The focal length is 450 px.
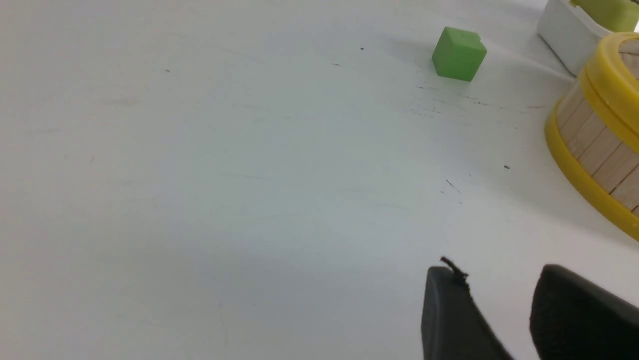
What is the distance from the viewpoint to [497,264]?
272mm

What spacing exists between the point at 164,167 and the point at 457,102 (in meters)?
0.26

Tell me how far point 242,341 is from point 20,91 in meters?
0.22

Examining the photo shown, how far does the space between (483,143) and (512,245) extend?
4.25 inches

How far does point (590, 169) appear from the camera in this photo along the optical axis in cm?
33.6

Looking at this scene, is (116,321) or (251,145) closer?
(116,321)

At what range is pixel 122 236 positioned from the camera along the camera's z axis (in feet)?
0.74

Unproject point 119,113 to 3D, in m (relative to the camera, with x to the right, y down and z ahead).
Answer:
(-0.130, -0.046, 0.292)

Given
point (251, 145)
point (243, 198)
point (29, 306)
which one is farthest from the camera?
point (251, 145)

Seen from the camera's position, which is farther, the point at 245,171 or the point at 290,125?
the point at 290,125

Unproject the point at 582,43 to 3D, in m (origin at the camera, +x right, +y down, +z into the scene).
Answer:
(0.275, -0.149, 0.477)

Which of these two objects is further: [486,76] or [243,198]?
[486,76]

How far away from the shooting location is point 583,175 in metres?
0.34

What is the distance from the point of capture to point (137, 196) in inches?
9.70

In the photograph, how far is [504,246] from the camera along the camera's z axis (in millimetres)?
285

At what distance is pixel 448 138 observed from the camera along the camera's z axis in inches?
14.18

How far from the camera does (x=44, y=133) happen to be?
265 millimetres

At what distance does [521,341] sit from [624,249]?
0.437 ft

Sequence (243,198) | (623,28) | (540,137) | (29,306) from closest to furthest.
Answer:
1. (29,306)
2. (243,198)
3. (540,137)
4. (623,28)

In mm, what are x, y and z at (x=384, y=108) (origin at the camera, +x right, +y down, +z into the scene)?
(52, -63, 371)

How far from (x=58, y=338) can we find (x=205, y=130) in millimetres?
154

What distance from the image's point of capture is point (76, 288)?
0.20 m

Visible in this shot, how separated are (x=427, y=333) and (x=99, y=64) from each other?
31.0 centimetres
